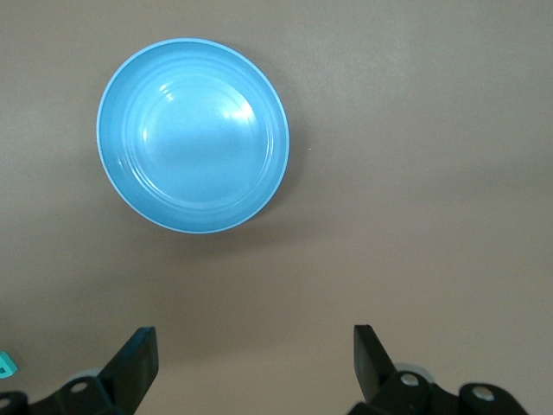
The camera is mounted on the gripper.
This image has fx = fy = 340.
**Question:** The blue plate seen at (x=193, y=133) sits on which side of the fingers, left or right?
**Answer:** Left

**Question:** The blue plate: does the gripper go up or down in its camera picture to point straight at it?
**Answer:** Up

**Question:** Would a 5 in advance of the TCP along its approach vector fall short of the blue plate?
**Answer:** Yes

